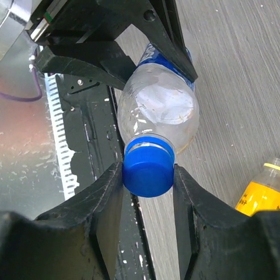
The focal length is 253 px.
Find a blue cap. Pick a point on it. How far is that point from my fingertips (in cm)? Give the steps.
Where the fingertips would meet: at (147, 169), depth ≈ 14.9 cm
Blue cap: at (148, 170), depth ≈ 13.2 cm
Ahead = object depth − fingertip depth = 13.2 − 14.9 = -1.7 cm
Right of the fingertips ≈ 0.1 cm
Down from the fingertips ≈ -0.1 cm
Straight-line distance = √(ahead² + right² + down²) = √((-1.7)² + 0.1² + (-0.1)²) = 1.7 cm
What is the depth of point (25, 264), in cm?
4.3
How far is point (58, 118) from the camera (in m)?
0.49
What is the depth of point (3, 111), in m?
0.53
